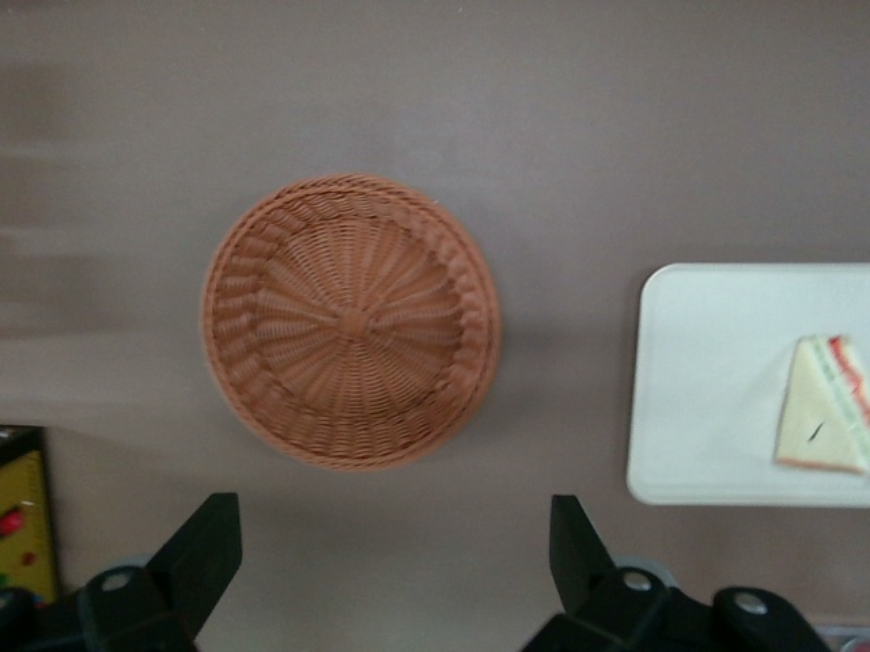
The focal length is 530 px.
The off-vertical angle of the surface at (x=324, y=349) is 87 deg.
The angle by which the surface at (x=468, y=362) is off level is 54 deg.
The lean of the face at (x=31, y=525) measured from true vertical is 0 deg.
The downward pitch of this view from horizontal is 80 deg.
